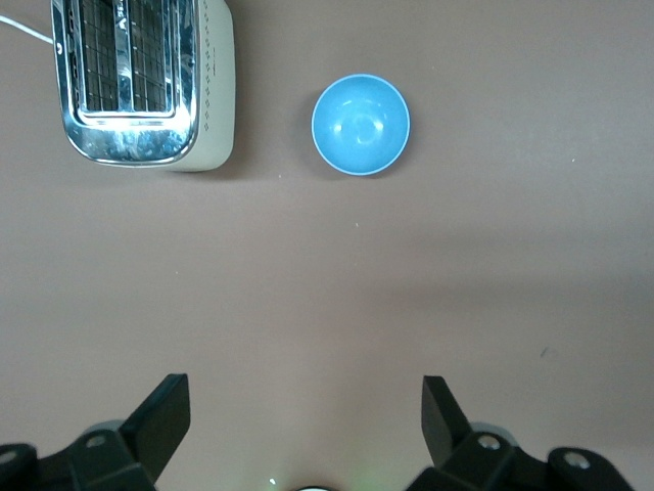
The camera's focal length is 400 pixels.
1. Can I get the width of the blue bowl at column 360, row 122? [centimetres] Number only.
14
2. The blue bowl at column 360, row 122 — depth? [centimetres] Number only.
58
